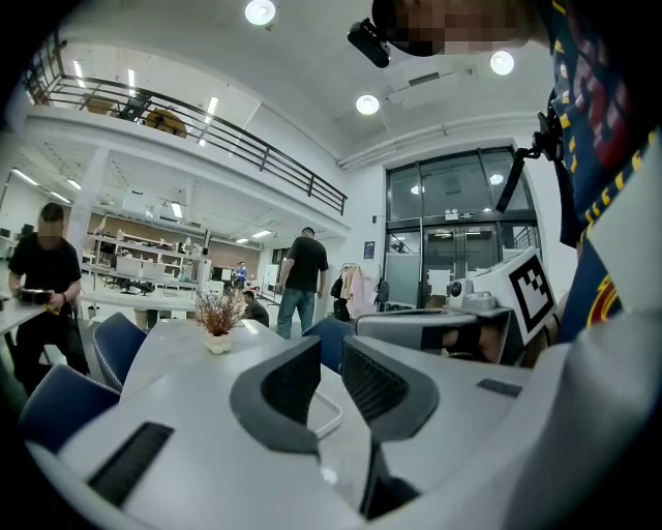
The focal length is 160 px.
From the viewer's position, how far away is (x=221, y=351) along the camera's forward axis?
0.504m

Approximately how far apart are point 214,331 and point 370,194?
4.349 metres

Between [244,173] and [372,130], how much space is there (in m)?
3.634

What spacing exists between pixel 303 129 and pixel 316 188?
1.616 meters

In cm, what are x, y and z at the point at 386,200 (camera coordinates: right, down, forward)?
(149.6, -165.7, 385.8)

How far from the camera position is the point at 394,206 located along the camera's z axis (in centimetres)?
383.5

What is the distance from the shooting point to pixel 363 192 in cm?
412.7

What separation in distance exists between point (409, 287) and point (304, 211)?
2.841m

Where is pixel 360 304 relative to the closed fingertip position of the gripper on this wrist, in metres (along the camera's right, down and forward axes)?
(0.687, 0.910, 3.347)

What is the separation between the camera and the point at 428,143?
284.1 centimetres

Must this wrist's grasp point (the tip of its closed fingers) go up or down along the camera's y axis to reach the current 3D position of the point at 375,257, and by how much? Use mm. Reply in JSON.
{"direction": "up", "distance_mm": 181}

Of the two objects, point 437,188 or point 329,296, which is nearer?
point 437,188

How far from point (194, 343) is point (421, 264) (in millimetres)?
3652

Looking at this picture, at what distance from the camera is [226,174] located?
2.005m

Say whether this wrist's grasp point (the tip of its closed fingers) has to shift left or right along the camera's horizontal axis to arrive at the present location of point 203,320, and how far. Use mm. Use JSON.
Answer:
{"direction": "left", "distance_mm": 478}

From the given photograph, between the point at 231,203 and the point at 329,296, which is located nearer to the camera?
the point at 231,203

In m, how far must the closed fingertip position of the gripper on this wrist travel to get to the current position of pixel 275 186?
3.042

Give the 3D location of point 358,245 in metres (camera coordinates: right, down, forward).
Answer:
(0.733, -0.434, 3.975)

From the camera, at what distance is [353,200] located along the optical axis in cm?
432.2

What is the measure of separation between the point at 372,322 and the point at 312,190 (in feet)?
12.867

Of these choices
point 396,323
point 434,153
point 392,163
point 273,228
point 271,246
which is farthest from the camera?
point 271,246

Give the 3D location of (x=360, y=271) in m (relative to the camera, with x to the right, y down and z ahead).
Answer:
(0.691, 0.206, 3.492)

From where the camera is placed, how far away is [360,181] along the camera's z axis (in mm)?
4240

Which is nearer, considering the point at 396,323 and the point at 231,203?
the point at 396,323

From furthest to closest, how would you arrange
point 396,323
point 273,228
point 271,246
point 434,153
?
point 271,246
point 273,228
point 434,153
point 396,323

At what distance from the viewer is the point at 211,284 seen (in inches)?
158.09

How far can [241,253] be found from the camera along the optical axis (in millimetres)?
5921
